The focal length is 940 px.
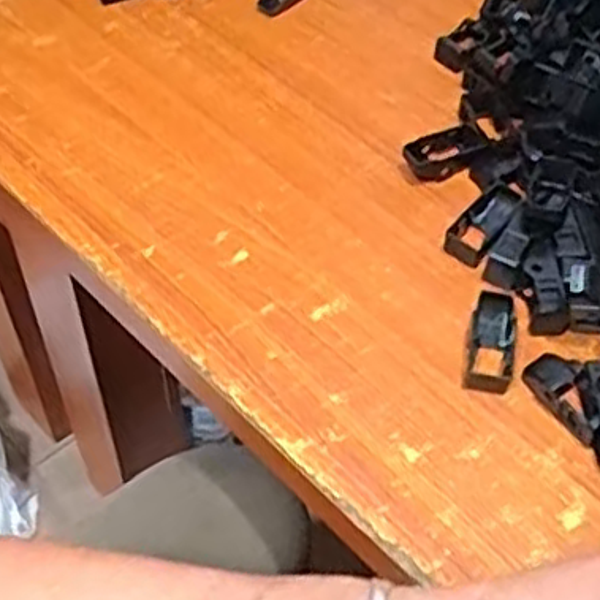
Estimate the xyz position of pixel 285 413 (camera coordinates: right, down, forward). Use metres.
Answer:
(-0.007, 0.055, 0.453)

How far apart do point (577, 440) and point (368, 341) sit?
113 mm

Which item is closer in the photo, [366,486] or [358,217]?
[366,486]

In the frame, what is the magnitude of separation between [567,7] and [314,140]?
0.576ft

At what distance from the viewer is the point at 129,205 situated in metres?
0.529

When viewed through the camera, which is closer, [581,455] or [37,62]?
[581,455]

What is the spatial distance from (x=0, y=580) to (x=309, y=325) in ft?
0.683

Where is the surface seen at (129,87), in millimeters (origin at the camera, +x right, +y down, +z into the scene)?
(-107, -133, 590)

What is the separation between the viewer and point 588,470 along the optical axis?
0.440 m

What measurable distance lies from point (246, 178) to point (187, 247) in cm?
6.2

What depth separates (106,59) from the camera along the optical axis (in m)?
0.604

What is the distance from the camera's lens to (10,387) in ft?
3.699

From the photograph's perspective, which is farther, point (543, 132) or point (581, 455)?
point (543, 132)

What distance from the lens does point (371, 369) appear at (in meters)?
0.472

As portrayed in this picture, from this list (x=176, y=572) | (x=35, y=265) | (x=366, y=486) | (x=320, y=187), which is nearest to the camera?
(x=176, y=572)

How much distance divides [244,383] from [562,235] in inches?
7.47

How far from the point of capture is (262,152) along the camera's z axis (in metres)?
0.561

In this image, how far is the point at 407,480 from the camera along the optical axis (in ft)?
1.426

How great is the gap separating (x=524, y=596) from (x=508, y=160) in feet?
0.958

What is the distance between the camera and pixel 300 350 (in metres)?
0.476

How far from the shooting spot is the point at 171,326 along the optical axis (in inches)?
18.93

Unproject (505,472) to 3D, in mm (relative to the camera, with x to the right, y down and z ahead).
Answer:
(96, 80, 438)

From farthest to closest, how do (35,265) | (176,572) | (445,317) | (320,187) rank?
(35,265)
(320,187)
(445,317)
(176,572)
